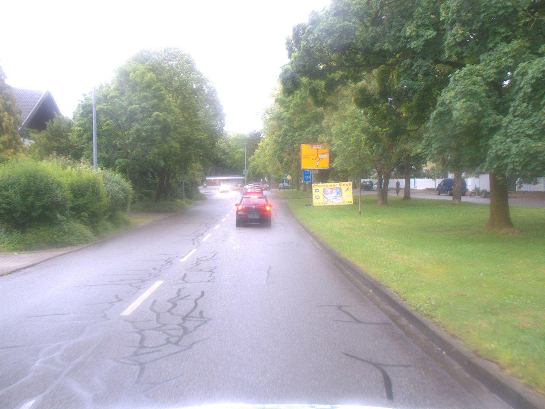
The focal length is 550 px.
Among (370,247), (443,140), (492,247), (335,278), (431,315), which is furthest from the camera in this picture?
(443,140)

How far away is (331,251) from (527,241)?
527 cm

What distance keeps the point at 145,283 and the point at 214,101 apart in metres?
33.3

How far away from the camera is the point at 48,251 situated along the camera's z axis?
16565mm

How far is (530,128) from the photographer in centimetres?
1293

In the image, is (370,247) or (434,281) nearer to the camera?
(434,281)

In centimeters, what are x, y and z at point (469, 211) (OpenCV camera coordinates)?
(1022, 33, 2863)

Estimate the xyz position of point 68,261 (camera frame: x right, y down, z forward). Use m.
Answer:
(-5.24, 1.39, 14.08)

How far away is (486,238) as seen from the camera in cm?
1602

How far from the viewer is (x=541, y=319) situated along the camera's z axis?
20.2 ft

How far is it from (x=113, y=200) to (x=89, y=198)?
12.1 ft

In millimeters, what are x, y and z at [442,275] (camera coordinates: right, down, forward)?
(2959, 1169, 9596)

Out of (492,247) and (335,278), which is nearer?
(335,278)

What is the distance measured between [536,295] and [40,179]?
15.1 m

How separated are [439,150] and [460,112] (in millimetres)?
3761

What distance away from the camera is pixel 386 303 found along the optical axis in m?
8.13

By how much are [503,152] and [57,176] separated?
46.0 feet

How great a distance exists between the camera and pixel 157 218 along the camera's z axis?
34592 millimetres

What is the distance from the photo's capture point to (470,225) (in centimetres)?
2025

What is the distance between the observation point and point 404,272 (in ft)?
32.3

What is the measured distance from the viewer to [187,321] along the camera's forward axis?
671 centimetres

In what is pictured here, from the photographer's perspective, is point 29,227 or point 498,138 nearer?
point 498,138

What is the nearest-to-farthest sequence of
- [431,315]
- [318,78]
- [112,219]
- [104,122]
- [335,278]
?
[431,315]
[335,278]
[318,78]
[112,219]
[104,122]
